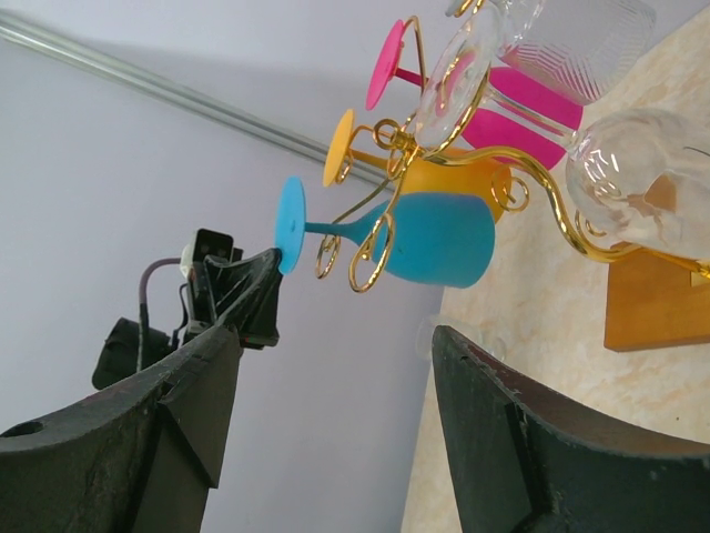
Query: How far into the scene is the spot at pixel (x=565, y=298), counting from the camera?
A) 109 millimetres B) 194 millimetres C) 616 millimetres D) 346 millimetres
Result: C
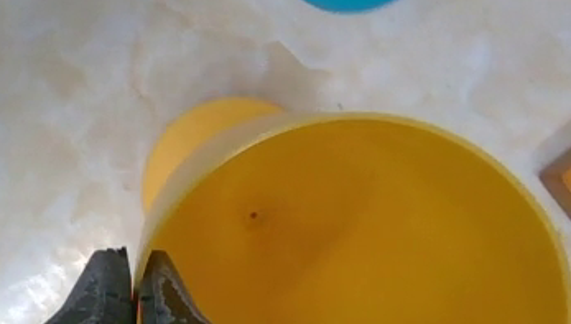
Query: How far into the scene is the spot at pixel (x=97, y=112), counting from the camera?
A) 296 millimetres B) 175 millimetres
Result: A
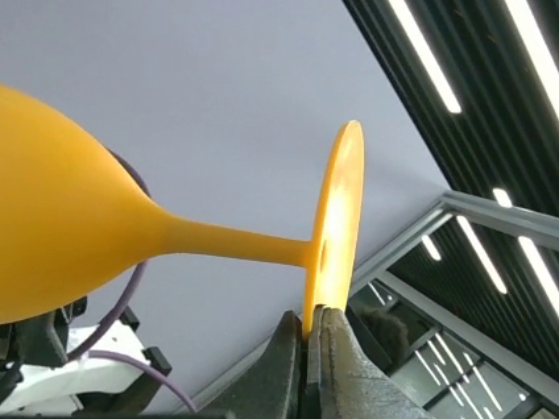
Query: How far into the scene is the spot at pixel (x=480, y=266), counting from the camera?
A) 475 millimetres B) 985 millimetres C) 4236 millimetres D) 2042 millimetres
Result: C
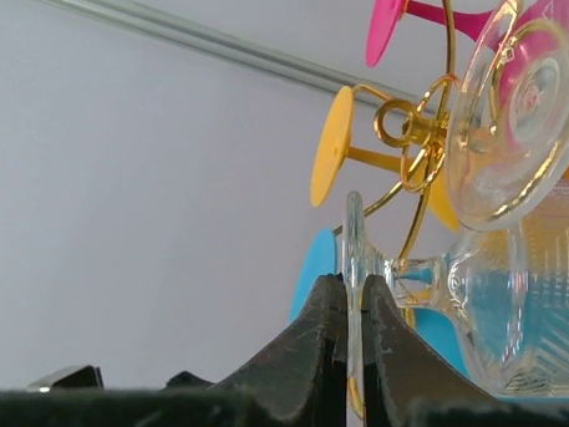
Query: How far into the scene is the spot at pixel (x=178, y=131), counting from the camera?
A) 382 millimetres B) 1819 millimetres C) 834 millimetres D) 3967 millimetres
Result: C
